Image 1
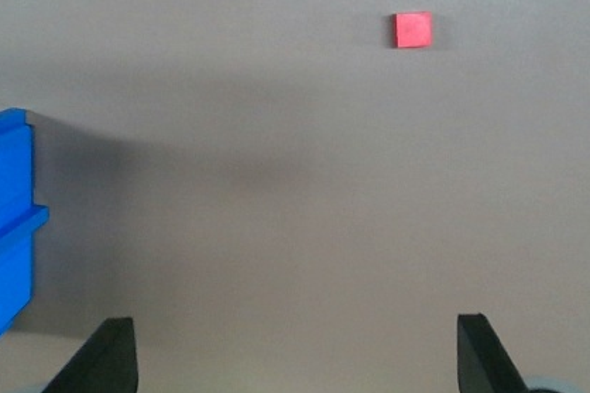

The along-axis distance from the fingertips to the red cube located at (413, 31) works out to 16.5 inches.
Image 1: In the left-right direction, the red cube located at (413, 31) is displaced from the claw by 3.8 inches to the right.
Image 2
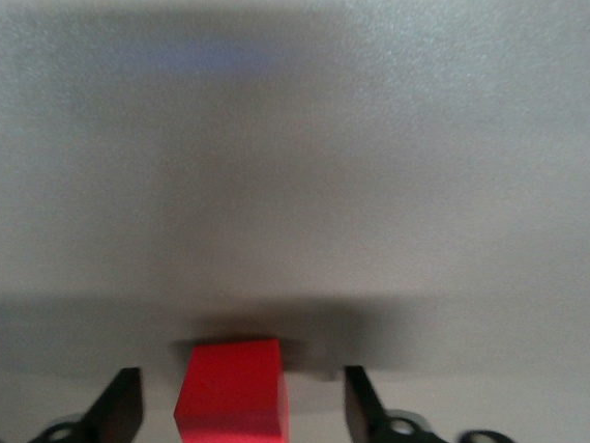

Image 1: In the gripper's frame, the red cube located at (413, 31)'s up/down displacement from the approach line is 4.3 inches up.
